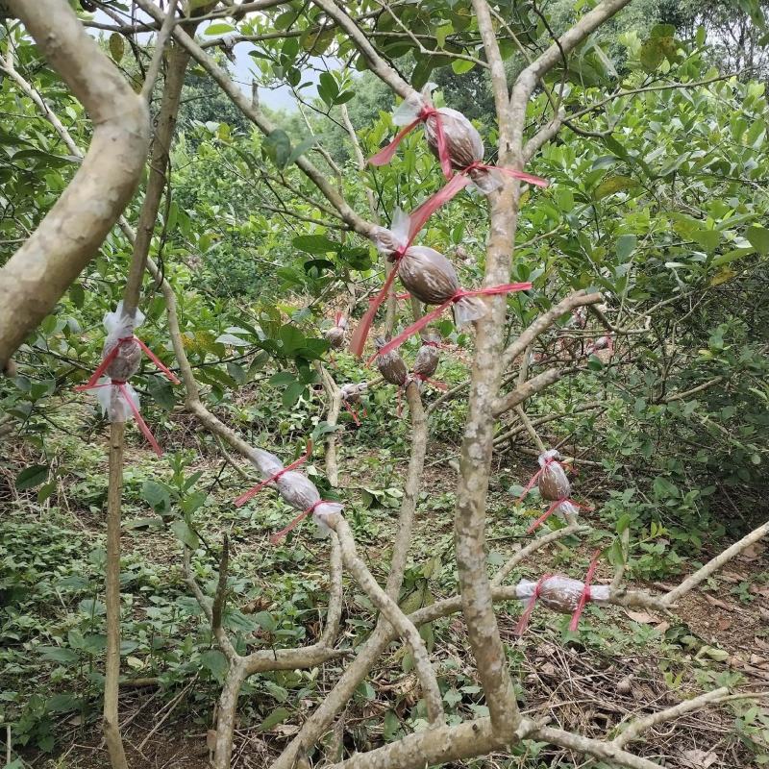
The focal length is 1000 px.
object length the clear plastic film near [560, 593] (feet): 0.5
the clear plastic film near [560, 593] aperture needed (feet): 0.2
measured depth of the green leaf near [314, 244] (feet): 5.5
